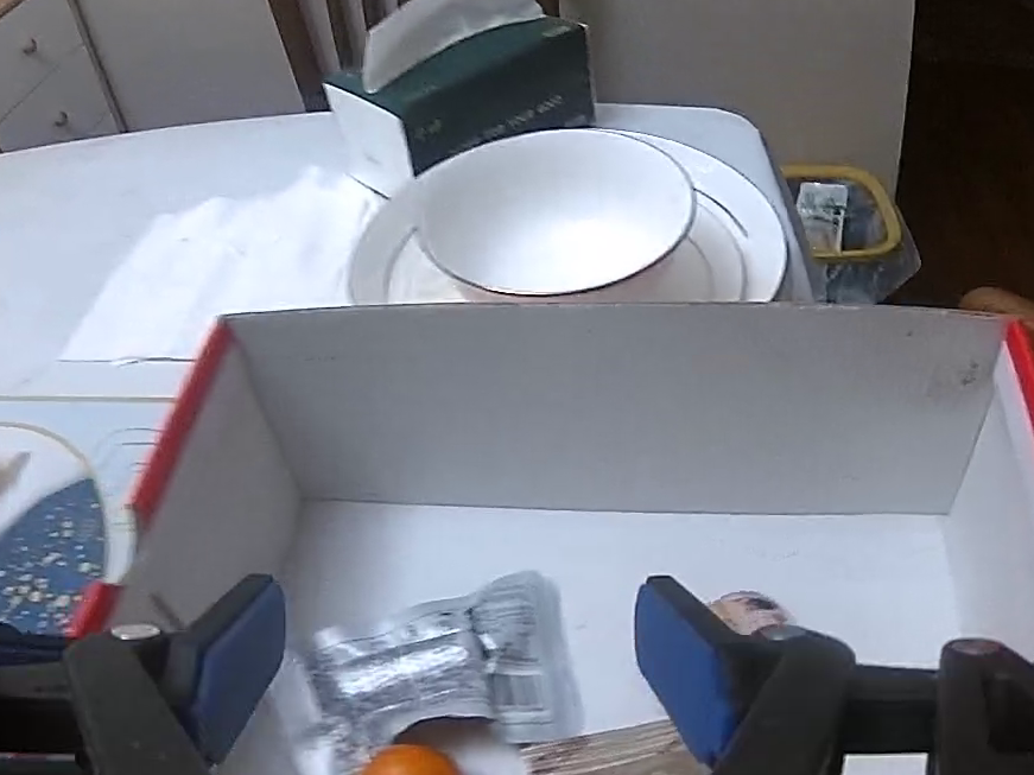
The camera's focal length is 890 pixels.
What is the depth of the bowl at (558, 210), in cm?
37.1
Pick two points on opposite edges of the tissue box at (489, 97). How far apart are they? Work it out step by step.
True size ≈ 15.9 cm
Edge pixels: (344, 139), (588, 69)
Size in the image = √((588 - 344)² + (139 - 69)²) = 254 px
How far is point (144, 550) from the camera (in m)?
0.255
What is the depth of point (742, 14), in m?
1.123
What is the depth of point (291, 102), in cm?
135.7
